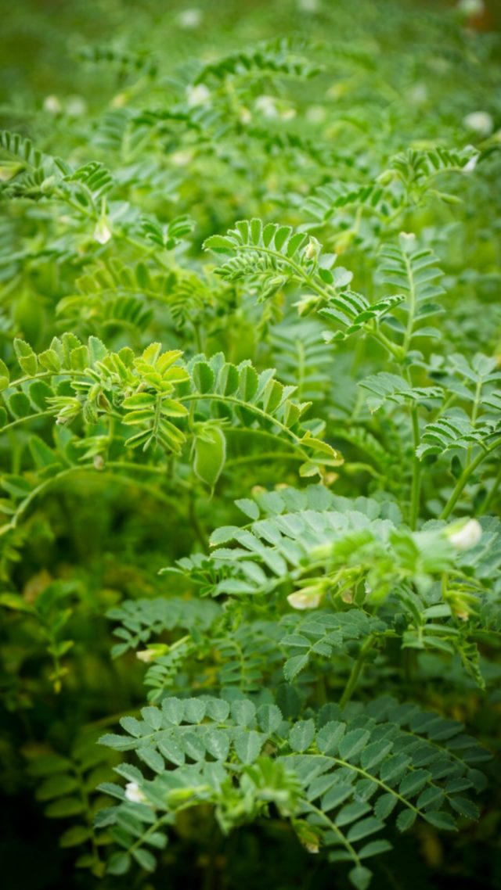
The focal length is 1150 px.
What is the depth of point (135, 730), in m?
0.416
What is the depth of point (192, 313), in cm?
49.4
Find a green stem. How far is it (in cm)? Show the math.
Position in the image: (415, 470)
Endpoints: (412, 530), (416, 405)
Size in the image = √((416 - 412)² + (530 - 405)²) = 125 px
Physical size ≈ 5.1 cm
Depth = focal length · physical size / size in the image = 1150 · 5.1 / 125 = 46.9 cm
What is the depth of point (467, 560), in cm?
38.3
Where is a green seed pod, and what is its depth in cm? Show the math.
Position in the image: (210, 453)
Endpoints: (210, 489), (211, 425)
Size in the image = √((211 - 210)² + (489 - 425)²) = 64 px
Physical size ≈ 2.4 cm
Depth = focal length · physical size / size in the image = 1150 · 2.4 / 64 = 43.1 cm
